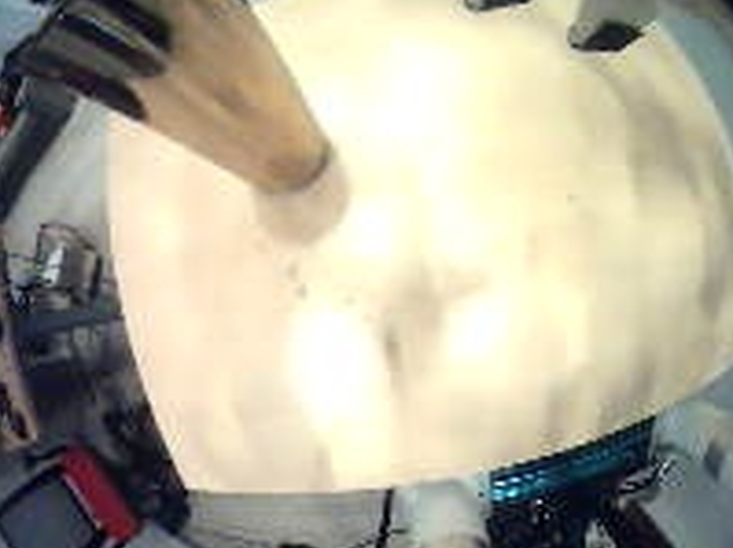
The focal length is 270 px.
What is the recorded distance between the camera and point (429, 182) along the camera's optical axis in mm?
294

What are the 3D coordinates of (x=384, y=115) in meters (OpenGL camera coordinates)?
(0.022, 0.183, -0.302)

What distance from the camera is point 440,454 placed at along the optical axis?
0.28m

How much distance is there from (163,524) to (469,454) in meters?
2.03

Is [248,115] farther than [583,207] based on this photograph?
No

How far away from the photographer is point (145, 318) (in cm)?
32.3

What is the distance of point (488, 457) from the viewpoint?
0.897 ft

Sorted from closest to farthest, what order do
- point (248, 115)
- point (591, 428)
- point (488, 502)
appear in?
point (248, 115) < point (591, 428) < point (488, 502)

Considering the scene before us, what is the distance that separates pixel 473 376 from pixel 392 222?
19.1 cm

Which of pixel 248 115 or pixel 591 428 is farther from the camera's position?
pixel 591 428

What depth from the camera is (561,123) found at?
0.28 metres

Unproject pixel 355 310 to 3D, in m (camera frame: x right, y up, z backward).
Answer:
(-0.012, -0.039, -0.296)

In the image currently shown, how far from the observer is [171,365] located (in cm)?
31.7

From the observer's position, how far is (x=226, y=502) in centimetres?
103.6

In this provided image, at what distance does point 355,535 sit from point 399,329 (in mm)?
1413

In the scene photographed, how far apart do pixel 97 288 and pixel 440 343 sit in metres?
1.54

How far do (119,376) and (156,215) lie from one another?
4.944ft

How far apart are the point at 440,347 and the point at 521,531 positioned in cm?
40.9

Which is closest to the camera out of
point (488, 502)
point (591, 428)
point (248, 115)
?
point (248, 115)

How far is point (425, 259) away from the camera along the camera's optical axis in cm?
29.1

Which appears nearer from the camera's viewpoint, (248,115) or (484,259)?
(248,115)

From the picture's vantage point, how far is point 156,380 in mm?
320

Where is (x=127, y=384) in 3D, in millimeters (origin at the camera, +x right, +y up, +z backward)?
(-1349, -559, -1120)
